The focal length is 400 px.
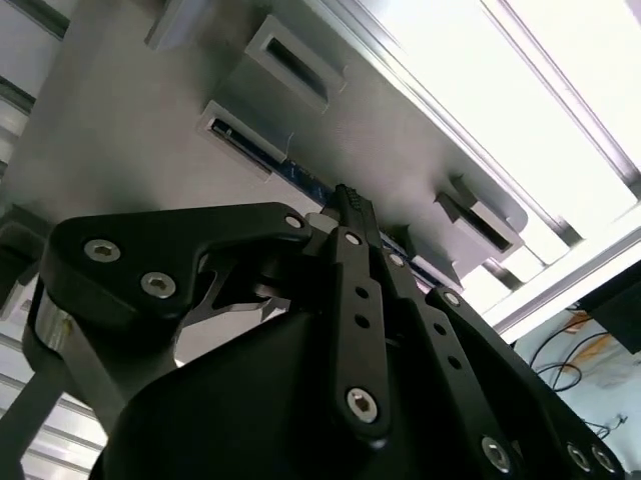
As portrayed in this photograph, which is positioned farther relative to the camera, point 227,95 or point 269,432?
point 227,95

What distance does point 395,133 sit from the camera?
0.18m

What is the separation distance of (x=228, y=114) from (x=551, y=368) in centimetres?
153.7

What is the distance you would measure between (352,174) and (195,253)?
114 mm

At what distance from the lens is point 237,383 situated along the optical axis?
6.7 centimetres

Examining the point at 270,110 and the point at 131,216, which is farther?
the point at 270,110

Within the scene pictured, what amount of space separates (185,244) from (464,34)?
143mm

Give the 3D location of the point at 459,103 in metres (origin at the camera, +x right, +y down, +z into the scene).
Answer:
(0.062, -0.059, 0.176)

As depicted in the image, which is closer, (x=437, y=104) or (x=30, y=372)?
(x=437, y=104)

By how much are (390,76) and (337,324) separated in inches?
4.89

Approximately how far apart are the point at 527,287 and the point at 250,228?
0.639ft

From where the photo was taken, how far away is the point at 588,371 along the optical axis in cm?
135.7

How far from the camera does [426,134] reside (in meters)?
0.18

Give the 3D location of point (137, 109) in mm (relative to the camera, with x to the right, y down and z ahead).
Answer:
(-79, -55, 171)

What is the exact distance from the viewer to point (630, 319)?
863mm

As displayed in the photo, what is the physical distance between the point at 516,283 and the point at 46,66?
263 mm

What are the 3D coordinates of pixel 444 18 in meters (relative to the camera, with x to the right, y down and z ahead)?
(0.050, -0.088, 0.158)

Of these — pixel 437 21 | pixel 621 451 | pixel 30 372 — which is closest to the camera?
pixel 437 21

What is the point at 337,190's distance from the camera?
162 mm

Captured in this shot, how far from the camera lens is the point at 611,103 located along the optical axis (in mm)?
177

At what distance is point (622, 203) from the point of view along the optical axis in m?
0.20

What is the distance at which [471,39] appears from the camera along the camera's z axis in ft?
0.53

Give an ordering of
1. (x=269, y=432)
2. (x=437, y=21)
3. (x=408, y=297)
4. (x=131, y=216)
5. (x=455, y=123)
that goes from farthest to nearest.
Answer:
(x=455, y=123) → (x=437, y=21) → (x=408, y=297) → (x=131, y=216) → (x=269, y=432)
